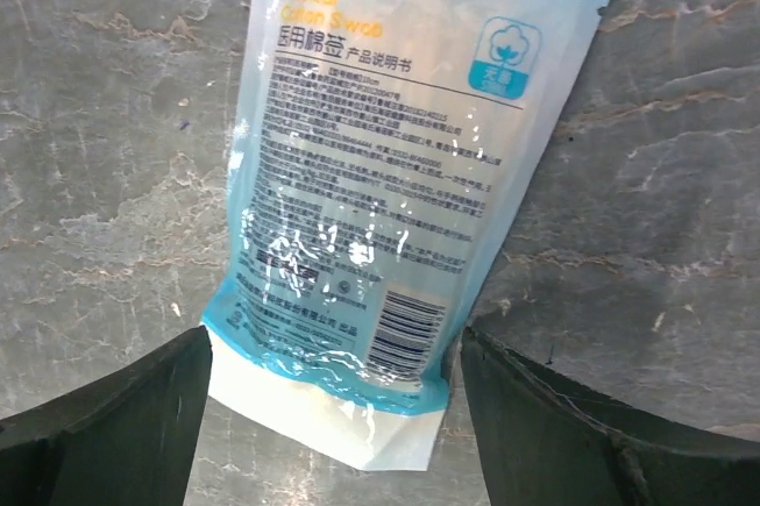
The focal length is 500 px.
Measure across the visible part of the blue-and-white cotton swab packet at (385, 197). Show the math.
Real span ~ 9.0 cm
Opposite edges: (233, 138), (502, 242)
Span in the image = sqrt((502 - 233)**2 + (242 - 138)**2) = 288 px
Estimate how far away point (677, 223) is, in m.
0.126
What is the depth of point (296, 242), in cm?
14.8
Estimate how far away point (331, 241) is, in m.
0.145
